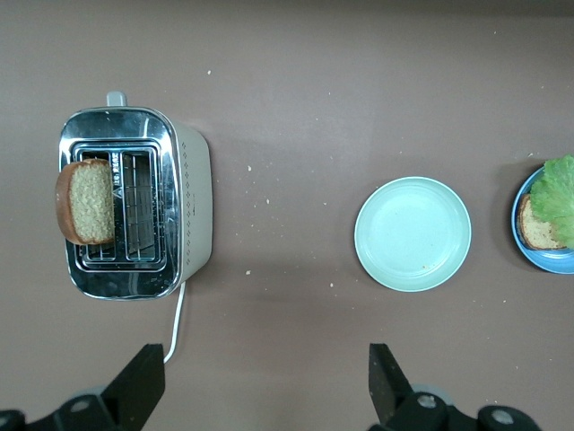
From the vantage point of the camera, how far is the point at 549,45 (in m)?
0.569

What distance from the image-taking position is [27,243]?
0.630 meters

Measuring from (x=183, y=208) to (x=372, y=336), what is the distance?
40.9 cm

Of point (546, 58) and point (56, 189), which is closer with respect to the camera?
point (56, 189)

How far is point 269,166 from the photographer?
603 millimetres

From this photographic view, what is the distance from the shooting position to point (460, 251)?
1.949 ft

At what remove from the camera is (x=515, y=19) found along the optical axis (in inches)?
22.31

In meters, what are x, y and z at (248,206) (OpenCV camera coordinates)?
(-0.072, -0.023, 0.611)

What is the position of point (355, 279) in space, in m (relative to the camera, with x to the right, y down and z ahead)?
(0.117, 0.107, 0.619)

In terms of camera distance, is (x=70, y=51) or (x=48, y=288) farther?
(x=48, y=288)

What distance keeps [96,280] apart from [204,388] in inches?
12.87

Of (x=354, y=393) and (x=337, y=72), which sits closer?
(x=337, y=72)

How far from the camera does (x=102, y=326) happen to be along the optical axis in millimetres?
643

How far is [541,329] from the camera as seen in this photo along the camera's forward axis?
62.0 centimetres

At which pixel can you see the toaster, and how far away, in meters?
[184, 215], 0.450 meters

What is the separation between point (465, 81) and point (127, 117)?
0.528m

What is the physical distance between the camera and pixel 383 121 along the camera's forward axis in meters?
0.590

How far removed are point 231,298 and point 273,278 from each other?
3.30 inches
